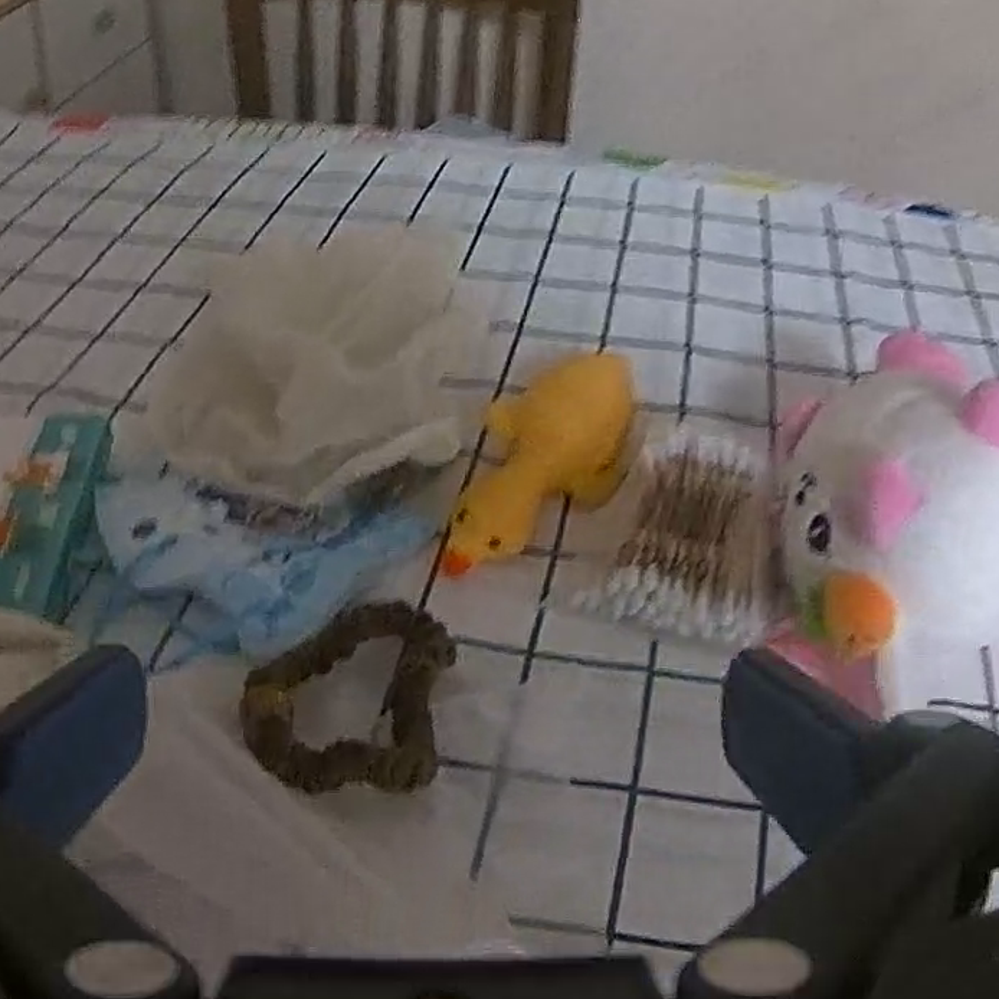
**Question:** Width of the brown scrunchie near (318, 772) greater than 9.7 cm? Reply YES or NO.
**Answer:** NO.

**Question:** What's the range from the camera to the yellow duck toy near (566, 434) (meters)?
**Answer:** 0.382 m, roughly.

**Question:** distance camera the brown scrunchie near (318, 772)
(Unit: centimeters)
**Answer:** That's 27.4 cm.

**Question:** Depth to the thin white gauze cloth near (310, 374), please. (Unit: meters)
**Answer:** That's 0.378 m.

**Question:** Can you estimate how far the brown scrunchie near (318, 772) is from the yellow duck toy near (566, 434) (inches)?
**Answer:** They're about 6.3 in apart.

